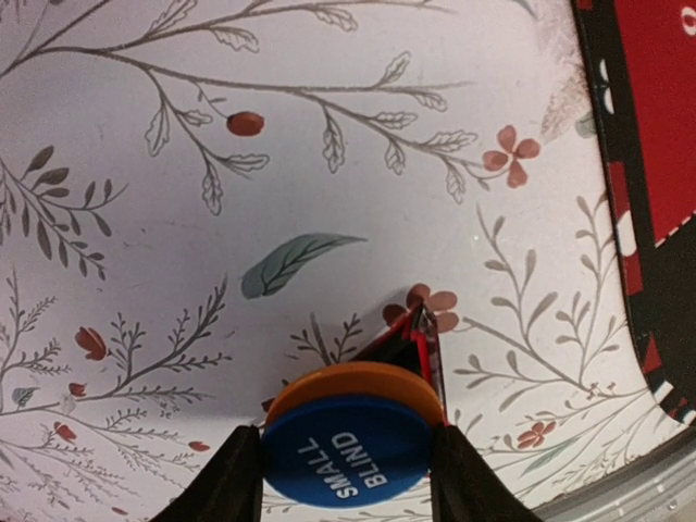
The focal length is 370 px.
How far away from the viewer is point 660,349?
0.11m

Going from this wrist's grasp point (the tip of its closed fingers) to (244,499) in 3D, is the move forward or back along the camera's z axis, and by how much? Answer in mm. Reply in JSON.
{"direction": "back", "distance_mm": 23}

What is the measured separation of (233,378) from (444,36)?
0.10 m

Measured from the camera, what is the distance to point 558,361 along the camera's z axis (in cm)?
10.5

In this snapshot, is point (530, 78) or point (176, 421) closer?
point (530, 78)

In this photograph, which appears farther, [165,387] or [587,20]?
[165,387]

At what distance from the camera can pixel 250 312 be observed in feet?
0.30

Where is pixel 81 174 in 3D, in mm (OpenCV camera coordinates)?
(-67, -21, 76)

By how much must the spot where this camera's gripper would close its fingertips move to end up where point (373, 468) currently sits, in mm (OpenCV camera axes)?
(7, 6, -4)

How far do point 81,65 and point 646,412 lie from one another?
245 mm

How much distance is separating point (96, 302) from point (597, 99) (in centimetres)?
14.6

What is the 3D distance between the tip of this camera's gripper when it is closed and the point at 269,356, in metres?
0.03

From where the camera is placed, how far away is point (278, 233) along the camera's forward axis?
85 millimetres

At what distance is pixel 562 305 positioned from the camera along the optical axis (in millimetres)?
97

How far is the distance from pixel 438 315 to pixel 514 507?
5.2cm

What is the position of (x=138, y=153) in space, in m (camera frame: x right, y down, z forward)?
(-0.048, -0.024, 0.076)

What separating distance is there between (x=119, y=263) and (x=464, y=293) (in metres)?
0.09

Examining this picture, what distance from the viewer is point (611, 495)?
15.7 cm

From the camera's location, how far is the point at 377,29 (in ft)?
0.23

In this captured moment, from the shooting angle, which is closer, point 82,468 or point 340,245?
point 340,245

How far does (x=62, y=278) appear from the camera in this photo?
8.5 cm

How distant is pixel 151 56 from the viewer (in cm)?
6.8

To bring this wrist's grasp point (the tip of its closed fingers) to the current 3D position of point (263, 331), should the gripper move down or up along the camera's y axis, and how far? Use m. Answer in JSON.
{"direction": "up", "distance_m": 0.032}

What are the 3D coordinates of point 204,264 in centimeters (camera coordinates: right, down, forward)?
(-3.4, 0.2, 8.6)

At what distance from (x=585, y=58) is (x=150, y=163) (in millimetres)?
110
